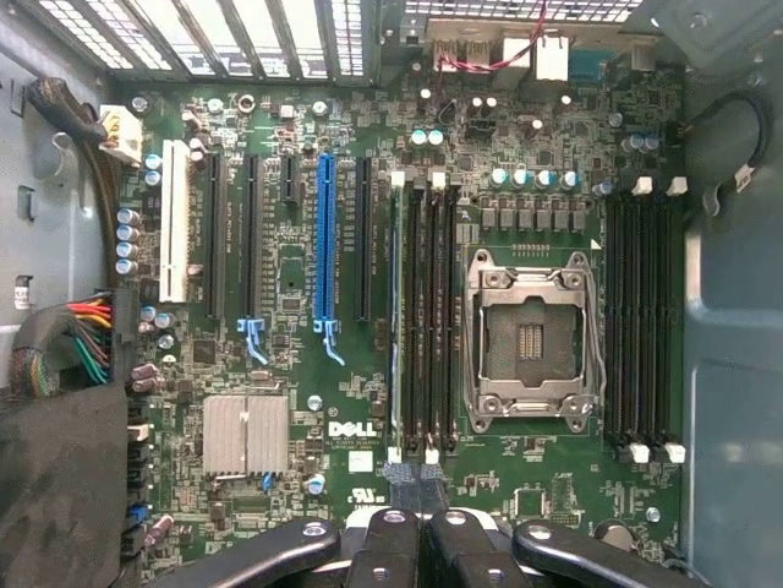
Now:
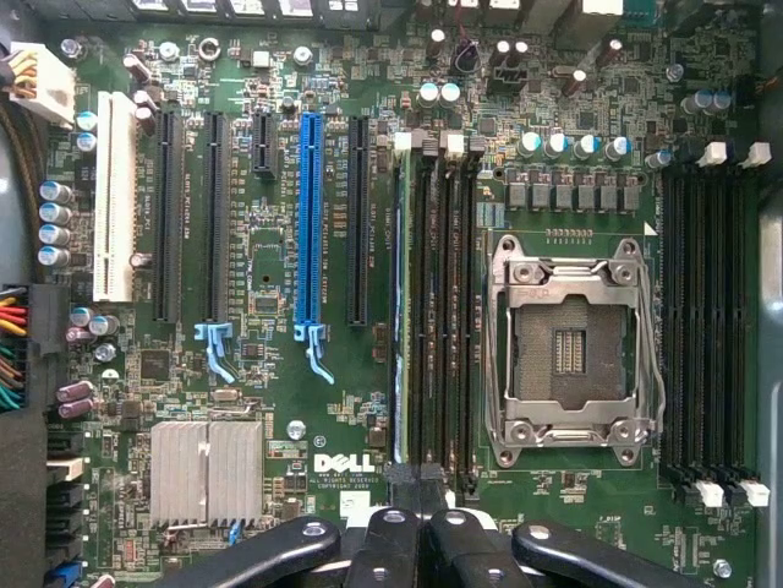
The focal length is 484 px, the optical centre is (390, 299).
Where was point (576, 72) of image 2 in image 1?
[535, 122]
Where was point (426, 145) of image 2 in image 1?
[416, 181]
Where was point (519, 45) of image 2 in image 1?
[489, 101]
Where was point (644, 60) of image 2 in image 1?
[591, 109]
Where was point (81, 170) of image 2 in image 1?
[147, 200]
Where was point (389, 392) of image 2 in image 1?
[387, 373]
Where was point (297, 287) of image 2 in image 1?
[316, 290]
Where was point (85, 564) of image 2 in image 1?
[150, 506]
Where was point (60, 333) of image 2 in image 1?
[133, 326]
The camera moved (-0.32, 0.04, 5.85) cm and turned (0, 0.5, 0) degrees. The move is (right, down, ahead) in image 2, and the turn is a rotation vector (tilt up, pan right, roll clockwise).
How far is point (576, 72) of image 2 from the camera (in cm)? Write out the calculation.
In image 1: (535, 122)
Lens distortion: small
Corrected for the turn = (535, 122) rotated by (0, -0.5, 0) degrees = (530, 122)
Shift in y = 122 - 72 = 50 px
Pixels from centre = 122 - 299 = -177 px
Depth = (focal length * move down - pixels from centre * move ahead) / shift = (484 * 0.04 - (-177) * 5.85) / 50 = (19.36 - (-1035.45)) / 50 = 1054.81 / 50 = 21.1 cm
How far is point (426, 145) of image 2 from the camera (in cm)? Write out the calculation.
In image 1: (416, 181)
Lens distortion: small
Corrected for the turn = (416, 181) rotated by (0, -0.5, 0) degrees = (412, 181)
Shift in y = 181 - 145 = 36 px
Pixels from centre = 181 - 299 = -118 px
Depth = (focal length * move down - pixels from centre * move ahead) / shift = (484 * 0.04 - (-118) * 5.85) / 36 = (19.36 - (-690.3)) / 36 = 709.66 / 36 = 19.7 cm
